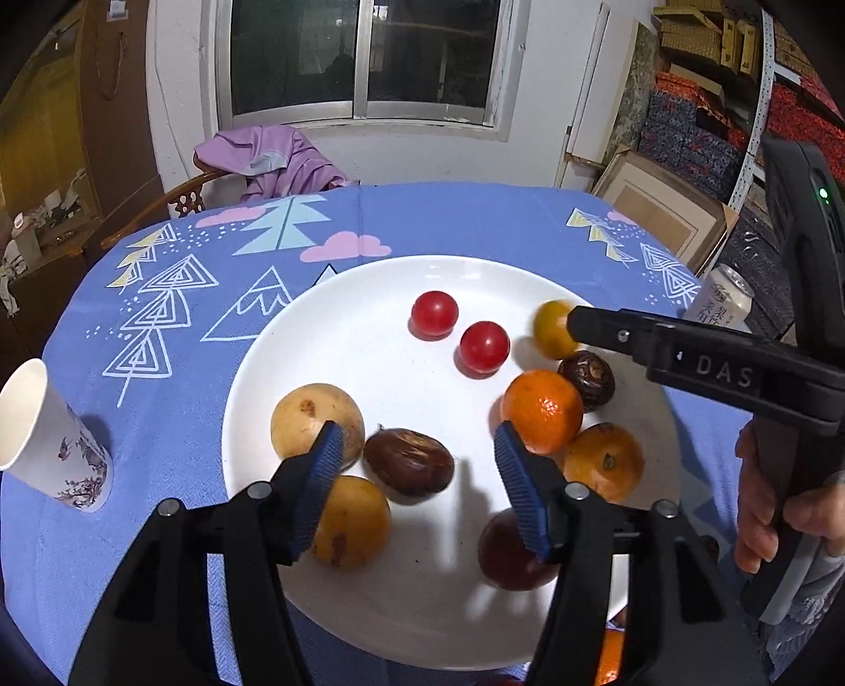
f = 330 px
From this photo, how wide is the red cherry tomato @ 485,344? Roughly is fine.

about 3 cm

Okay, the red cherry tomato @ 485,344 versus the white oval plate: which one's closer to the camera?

the white oval plate

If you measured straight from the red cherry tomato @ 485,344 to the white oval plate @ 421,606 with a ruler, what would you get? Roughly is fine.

about 15 cm

